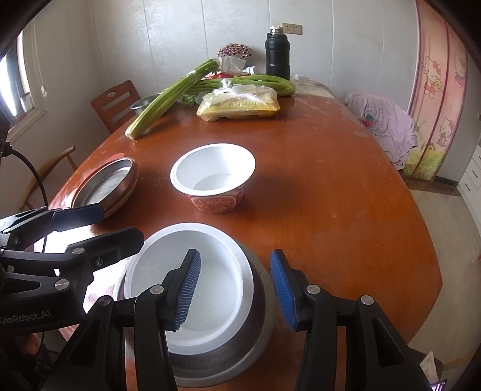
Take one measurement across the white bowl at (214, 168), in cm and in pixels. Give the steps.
Actual size ~ 10.7 cm
Edges: (170, 177), (254, 162)
Apparent size = sqrt((254 - 170)**2 + (177 - 162)**2) = 85 px
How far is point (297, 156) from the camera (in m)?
0.321
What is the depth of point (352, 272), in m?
0.172
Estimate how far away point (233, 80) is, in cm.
51.7
